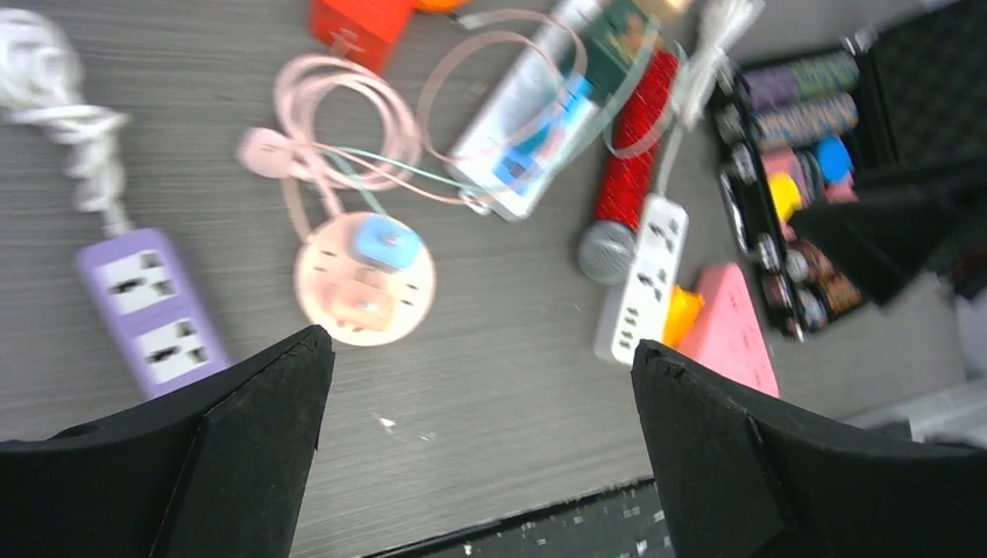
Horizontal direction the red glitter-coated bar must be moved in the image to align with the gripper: left.
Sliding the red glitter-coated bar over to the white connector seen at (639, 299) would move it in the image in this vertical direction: down.
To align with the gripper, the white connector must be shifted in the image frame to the left.
